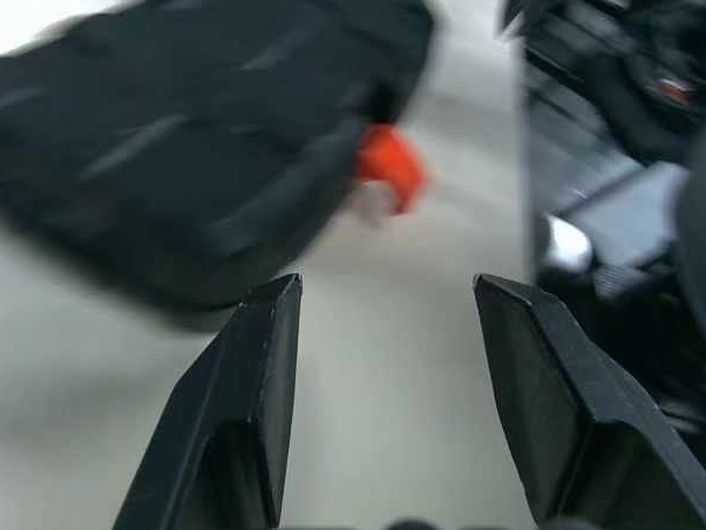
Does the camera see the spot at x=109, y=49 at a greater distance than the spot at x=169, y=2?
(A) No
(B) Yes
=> A
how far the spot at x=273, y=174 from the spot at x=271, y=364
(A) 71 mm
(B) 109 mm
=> B
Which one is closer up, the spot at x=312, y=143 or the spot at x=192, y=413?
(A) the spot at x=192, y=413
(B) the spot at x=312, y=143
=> A
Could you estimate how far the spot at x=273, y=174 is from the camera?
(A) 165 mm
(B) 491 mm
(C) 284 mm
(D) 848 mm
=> A
